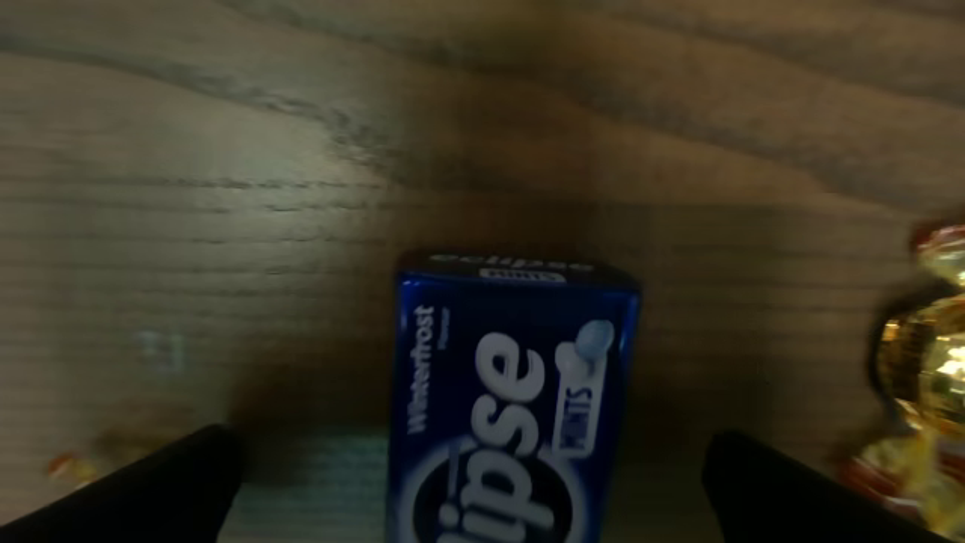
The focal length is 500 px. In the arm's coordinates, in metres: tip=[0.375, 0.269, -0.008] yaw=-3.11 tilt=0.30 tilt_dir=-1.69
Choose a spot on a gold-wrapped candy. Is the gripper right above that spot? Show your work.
Gold-wrapped candy: pixel (923, 370)
Going straight down, the gripper lands at: (481, 427)
Offset right in the image: about 0.086 m
Offset up in the image: about 0.015 m
Image right, in the arm's axes = (cos(yaw), sin(yaw)) = (cos(-3.11), sin(-3.11)) = (-1.000, -0.032)
Image up, in the arm's axes = (-sin(yaw), cos(yaw)) = (0.032, -1.000)
Move = offset right * image right + offset up * image up = 0.086 * (-1.000, -0.032) + 0.015 * (0.032, -1.000) = (-0.086, -0.018) m
Target = tip + move = (0.375, 0.269) + (-0.086, -0.018) = (0.289, 0.251) m
Length of the move = sqrt((-0.086)^2 + (-0.018)^2) = 0.088 m
Lined up (within 0.02 m)? 0.088 >= 0.02, so no
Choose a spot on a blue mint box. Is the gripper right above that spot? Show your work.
Blue mint box: pixel (513, 398)
Going straight down, the gripper lands at: (481, 427)
Offset right in the image: about 0.004 m
Offset up in the image: about 0.017 m
Image right, in the arm's axes = (cos(yaw), sin(yaw)) = (cos(-3.11), sin(-3.11)) = (-1.000, -0.032)
Image up, in the arm's axes = (-sin(yaw), cos(yaw)) = (0.032, -1.000)
Move = offset right * image right + offset up * image up = 0.004 * (-1.000, -0.032) + 0.017 * (0.032, -1.000) = (-0.003, -0.017) m
Target = tip + move = (0.375, 0.269) + (-0.003, -0.017) = (0.372, 0.252) m
Length of the move = sqrt((-0.003)^2 + (-0.017)^2) = 0.017 m
Lined up (within 0.02 m)? 0.017 < 0.02, so yes
